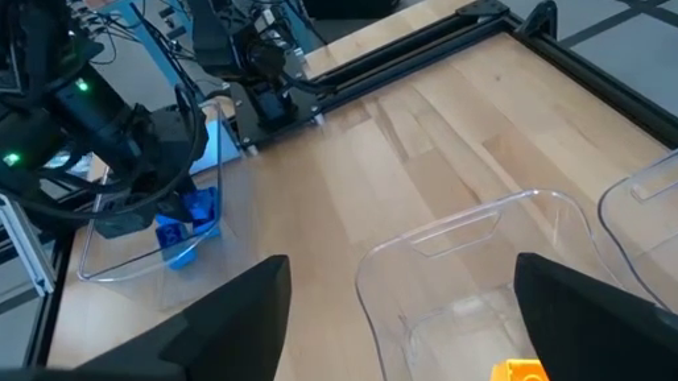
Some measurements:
depth to the surface at (499, 208) (centimeters): 43
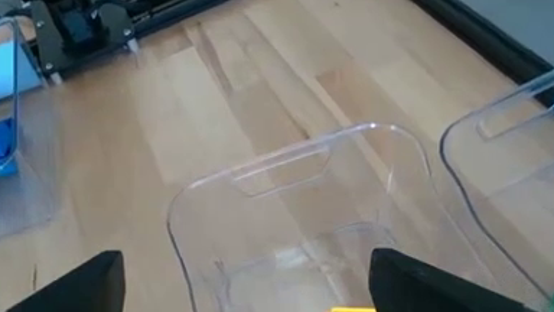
depth to the surface at (220, 246) (centimeters): 40
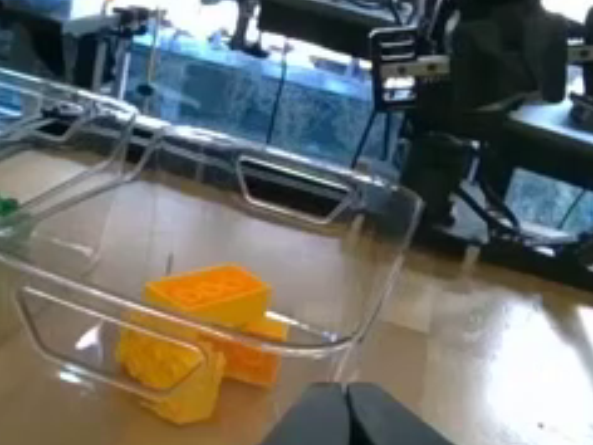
depth to the surface at (285, 287) (centimeters): 60
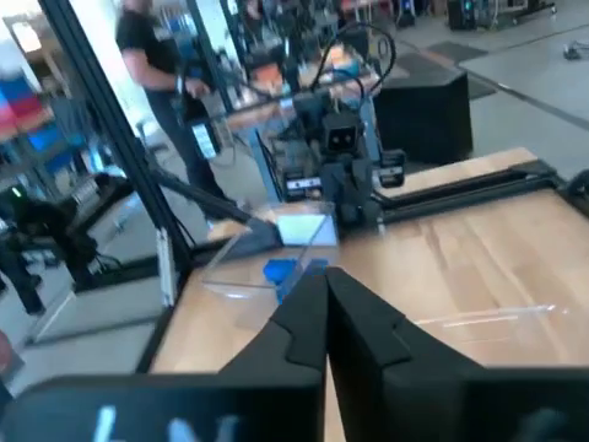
depth to the surface at (325, 329) (centimeters): 7
